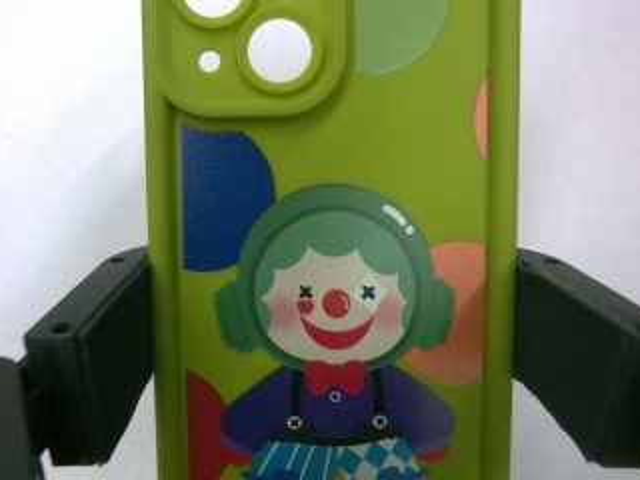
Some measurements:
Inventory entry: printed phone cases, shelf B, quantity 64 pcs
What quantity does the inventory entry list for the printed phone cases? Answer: 64 pcs
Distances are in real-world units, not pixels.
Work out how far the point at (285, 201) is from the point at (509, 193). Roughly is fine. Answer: Somewhere around 4 cm.
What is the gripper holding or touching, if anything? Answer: The dark jaws are on either side of a green phone case with a clown on it, and appear to be gripping it.
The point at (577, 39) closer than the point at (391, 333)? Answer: no
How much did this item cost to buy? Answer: Can't tell from the photo
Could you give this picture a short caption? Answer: Green phone case with a smiling clown
